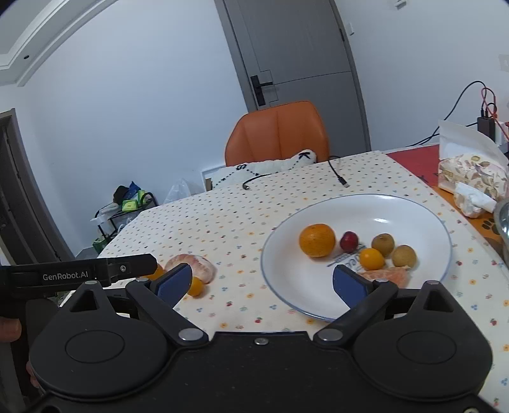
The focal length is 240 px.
Let me know the depth of the red fruit seen at <349, 243>. Tell me briefly. Answer: Close to 25.6 cm.
the orange seen at <317, 240> broader than 2 cm
True or false? Answer: True
How far off is the white plate seen at <301, 280> from the brown round fruit seen at <382, 243>? Tell me briefly. Answer: Estimated: 9.8 cm.
